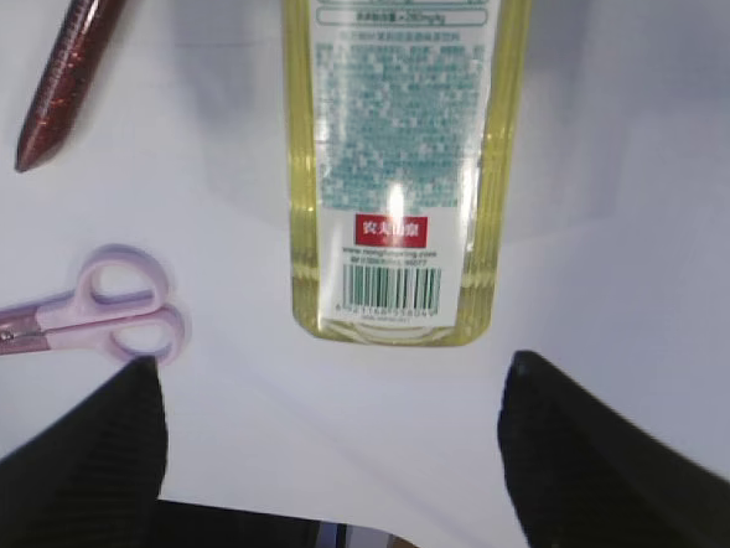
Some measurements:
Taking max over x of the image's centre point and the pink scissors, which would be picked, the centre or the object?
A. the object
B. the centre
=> B.
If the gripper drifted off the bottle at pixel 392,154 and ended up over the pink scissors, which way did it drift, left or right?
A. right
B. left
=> B.
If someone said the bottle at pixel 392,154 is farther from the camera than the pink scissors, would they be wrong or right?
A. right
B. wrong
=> B.
